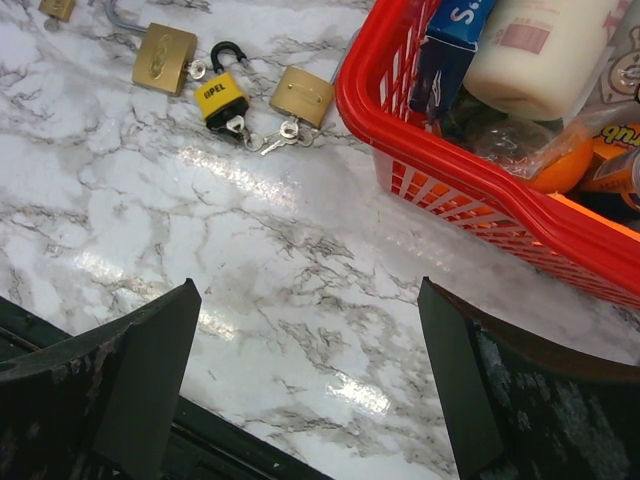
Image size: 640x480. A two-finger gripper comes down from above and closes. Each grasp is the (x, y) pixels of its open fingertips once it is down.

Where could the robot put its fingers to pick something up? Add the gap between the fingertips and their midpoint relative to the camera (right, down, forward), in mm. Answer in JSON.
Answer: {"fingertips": [[199, 131], [258, 98]], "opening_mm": 70, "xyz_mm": [-98, -132, 408]}

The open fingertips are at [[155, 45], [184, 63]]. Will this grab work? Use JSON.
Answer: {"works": false, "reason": "too_narrow"}

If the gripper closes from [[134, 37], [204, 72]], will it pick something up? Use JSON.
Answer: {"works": true}

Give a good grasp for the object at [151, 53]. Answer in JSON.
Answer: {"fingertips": [[135, 53], [198, 70]]}

